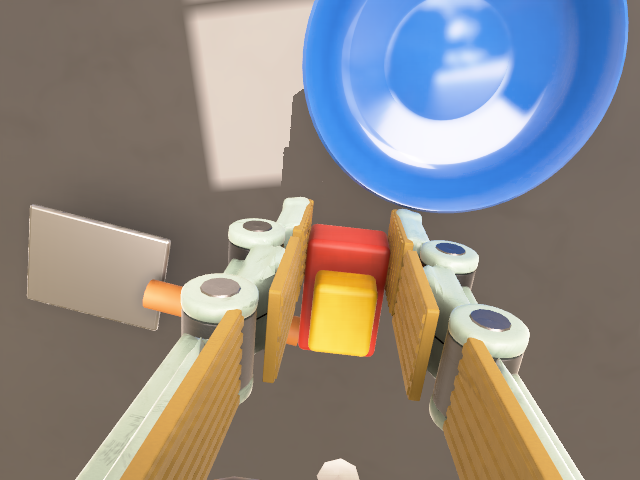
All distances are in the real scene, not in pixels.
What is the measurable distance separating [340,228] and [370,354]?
6.0 cm

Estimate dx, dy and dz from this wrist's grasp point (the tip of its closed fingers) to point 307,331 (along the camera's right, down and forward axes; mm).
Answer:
(-18, 35, 17)

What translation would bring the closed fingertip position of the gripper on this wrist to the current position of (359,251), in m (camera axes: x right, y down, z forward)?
(0.005, -0.002, 0.001)

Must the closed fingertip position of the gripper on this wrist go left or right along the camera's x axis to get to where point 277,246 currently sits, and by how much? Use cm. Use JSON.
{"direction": "left", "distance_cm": 2.7}

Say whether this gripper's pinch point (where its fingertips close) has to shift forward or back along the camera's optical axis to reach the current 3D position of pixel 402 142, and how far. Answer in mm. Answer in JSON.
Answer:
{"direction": "forward", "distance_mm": 27}

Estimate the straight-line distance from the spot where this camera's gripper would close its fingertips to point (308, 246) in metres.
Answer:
0.018

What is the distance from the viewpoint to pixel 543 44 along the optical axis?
8.16 inches

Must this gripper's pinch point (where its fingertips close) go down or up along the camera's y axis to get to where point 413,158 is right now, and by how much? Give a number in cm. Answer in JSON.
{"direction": "up", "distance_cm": 4.6}

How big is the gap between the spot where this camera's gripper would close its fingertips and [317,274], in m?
0.015

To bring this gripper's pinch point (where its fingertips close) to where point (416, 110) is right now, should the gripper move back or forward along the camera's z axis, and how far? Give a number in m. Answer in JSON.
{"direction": "forward", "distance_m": 0.023}

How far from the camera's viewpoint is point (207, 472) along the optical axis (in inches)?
4.40

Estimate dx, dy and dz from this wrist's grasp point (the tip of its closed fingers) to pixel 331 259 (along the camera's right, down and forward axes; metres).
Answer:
(-0.007, 0.001, 0.003)

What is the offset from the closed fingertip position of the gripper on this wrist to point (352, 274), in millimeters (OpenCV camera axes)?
(2, 7, 1)

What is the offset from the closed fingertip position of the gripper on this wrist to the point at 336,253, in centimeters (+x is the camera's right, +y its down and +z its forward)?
(-0.5, -0.1, 0.2)

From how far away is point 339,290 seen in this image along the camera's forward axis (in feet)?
0.636

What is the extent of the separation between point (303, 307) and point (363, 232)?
0.043m

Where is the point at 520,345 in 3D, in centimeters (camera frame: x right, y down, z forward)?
(5.1, 2.7, 12.4)

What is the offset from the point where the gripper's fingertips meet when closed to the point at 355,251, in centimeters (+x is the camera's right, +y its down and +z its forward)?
(0.3, -0.2, 0.1)

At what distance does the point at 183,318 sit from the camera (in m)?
0.130

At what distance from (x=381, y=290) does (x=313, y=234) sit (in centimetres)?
3.9
